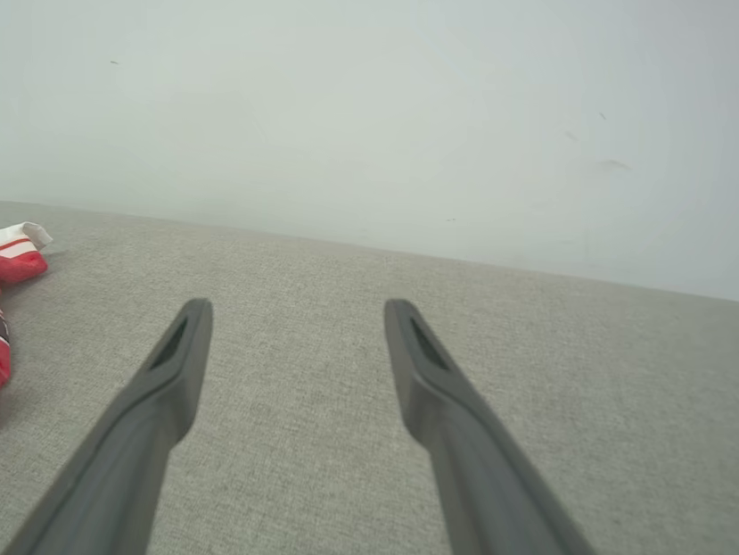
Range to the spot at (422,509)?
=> 205 mm
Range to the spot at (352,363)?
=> 282 mm
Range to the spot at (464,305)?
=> 359 mm
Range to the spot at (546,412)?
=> 266 mm
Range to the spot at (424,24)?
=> 495 mm
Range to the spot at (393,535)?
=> 193 mm
